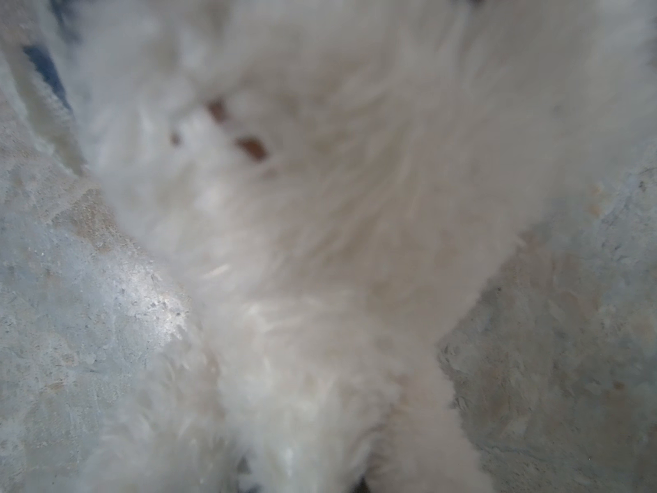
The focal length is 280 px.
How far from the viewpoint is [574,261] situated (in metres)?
0.155

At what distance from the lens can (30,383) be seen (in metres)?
0.119

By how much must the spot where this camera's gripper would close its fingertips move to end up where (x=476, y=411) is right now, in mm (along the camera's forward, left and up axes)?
(52, -84, -21)

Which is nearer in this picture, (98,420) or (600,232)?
(98,420)

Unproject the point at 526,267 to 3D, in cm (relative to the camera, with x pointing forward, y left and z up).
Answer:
(15.2, -10.0, -1.1)

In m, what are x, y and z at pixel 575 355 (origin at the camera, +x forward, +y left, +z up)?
(0.150, -0.124, -0.052)

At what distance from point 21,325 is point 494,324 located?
0.784ft

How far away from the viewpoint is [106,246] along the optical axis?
0.130 m

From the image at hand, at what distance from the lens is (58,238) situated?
0.421ft

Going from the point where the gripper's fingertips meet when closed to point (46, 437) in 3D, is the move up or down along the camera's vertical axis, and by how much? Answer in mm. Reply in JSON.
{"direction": "down", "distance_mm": 32}

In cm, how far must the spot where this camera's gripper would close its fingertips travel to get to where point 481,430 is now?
10.4

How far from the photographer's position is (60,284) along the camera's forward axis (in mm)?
126

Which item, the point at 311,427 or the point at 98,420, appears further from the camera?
the point at 98,420

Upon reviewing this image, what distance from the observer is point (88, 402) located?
0.122 meters

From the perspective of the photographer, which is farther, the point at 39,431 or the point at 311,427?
the point at 39,431

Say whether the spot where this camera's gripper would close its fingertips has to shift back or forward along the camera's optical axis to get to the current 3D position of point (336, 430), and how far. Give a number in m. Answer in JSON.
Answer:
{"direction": "back", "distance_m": 0.030}

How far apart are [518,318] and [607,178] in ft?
0.271

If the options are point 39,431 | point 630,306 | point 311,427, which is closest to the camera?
point 311,427

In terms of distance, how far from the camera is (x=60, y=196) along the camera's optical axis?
0.131 metres

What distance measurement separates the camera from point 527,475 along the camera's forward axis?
141 millimetres

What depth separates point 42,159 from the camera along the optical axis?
0.432ft

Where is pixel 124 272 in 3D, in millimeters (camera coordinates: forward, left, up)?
(130, 104, -12)

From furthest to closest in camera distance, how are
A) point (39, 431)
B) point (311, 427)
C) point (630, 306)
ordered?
point (630, 306) > point (39, 431) > point (311, 427)

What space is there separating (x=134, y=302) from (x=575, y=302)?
224 millimetres

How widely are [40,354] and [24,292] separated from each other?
30 millimetres
